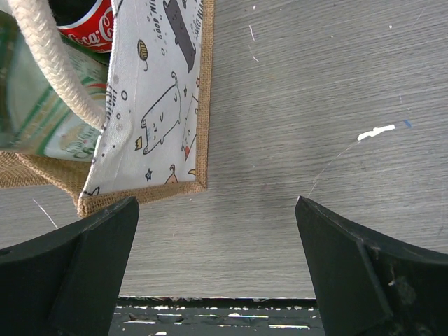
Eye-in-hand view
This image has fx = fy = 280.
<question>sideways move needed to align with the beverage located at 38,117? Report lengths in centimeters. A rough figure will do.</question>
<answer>left by 9</answer>
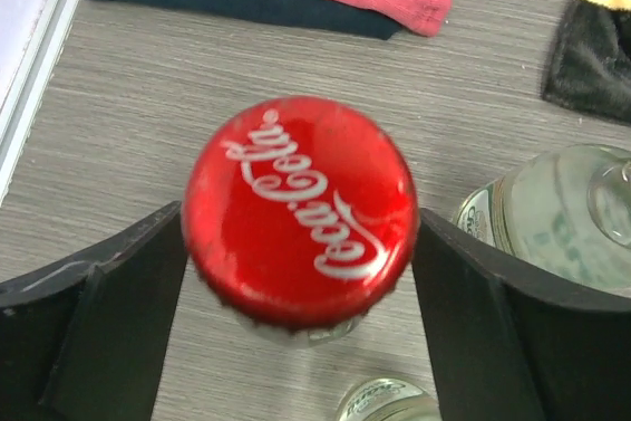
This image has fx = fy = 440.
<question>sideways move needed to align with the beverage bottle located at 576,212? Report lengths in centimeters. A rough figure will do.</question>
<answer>right by 11</answer>
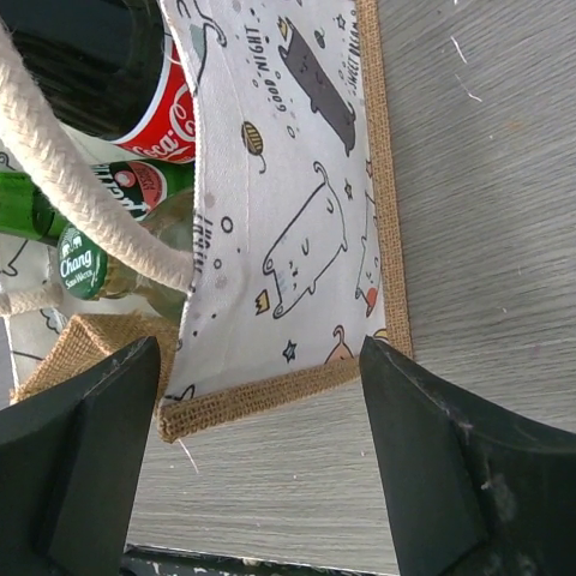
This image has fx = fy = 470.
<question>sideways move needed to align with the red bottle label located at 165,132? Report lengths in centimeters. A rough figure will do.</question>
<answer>left by 4</answer>
